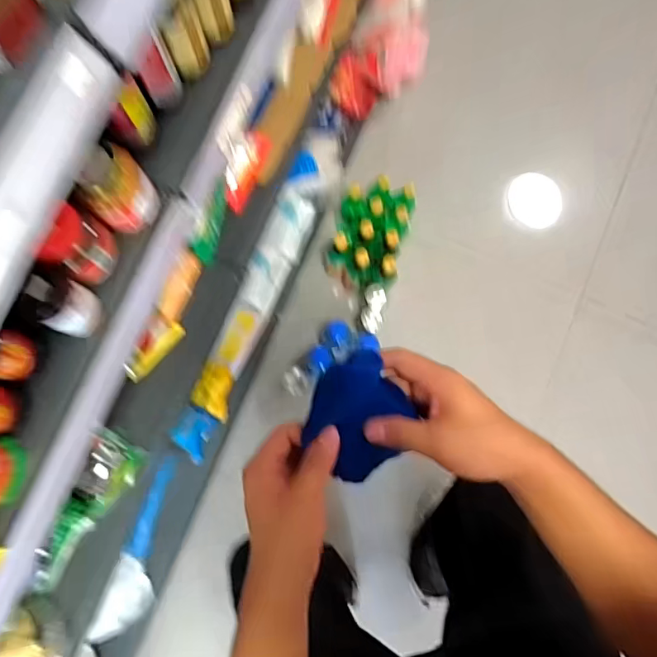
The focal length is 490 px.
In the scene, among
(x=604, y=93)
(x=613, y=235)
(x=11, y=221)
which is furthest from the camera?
(x=604, y=93)

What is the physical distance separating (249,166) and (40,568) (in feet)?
2.537

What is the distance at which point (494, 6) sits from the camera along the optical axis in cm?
203.1

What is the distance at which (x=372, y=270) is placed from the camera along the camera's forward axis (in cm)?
114.2

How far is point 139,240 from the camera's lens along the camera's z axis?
0.617 meters

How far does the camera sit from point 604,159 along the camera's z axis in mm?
1687

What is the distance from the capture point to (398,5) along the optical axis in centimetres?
118.0

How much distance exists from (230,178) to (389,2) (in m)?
0.639

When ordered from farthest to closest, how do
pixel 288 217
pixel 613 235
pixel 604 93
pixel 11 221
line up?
pixel 604 93
pixel 613 235
pixel 288 217
pixel 11 221

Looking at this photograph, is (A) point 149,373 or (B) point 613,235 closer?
(A) point 149,373

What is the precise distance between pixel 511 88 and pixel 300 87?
1.472 meters

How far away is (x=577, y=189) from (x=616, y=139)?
28.9 cm

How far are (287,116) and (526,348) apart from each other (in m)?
0.794

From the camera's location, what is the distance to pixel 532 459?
1.212 feet

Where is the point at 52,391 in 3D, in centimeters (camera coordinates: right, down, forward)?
(-35.4, 8.1, 61.6)

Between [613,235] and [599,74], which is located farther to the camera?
[599,74]

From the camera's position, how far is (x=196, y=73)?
650 millimetres

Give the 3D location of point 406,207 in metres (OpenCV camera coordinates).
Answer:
(0.180, -0.283, 1.138)

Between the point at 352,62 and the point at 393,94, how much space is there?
21.0cm

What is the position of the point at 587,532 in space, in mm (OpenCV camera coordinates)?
(192, 152, 365)

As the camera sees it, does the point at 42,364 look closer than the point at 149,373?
Yes

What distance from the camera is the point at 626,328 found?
1.364 meters

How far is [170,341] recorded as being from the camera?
34.96 inches
